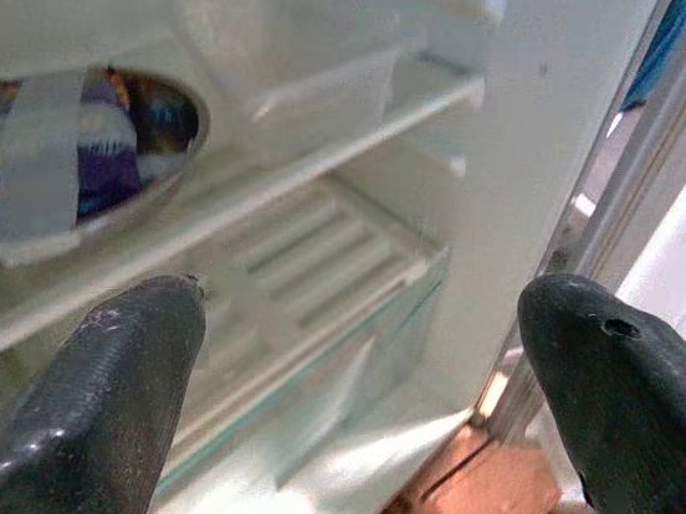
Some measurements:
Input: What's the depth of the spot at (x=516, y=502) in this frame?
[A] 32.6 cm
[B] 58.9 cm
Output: [B]
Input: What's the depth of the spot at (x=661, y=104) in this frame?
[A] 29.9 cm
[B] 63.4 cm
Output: [A]
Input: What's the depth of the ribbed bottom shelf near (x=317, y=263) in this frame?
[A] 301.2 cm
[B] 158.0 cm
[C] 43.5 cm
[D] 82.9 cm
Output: [C]
